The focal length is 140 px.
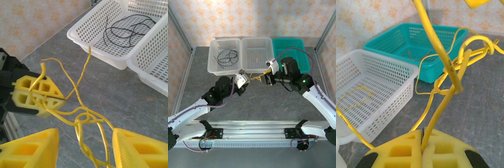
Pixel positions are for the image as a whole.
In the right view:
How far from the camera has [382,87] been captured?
1.661 ft

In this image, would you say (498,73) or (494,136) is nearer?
(494,136)

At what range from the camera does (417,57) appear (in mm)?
611

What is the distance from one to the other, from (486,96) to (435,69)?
0.170 metres

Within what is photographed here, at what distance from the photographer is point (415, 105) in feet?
1.388

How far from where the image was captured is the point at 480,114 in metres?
0.358

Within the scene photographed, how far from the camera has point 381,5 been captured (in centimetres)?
59.7

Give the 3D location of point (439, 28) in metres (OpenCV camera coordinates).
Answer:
(0.080, -0.229, 0.563)

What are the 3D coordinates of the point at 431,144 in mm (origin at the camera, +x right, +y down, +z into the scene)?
(6, 30, 68)

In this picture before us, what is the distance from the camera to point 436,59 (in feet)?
1.260

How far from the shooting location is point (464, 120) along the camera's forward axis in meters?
0.354

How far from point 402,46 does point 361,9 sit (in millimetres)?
233

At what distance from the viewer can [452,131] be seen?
1.112ft

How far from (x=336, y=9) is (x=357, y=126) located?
15.86 inches

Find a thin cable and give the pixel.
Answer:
(415, 59)

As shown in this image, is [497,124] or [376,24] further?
[376,24]

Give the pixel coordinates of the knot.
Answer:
[453,87]

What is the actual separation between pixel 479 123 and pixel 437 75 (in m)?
0.200
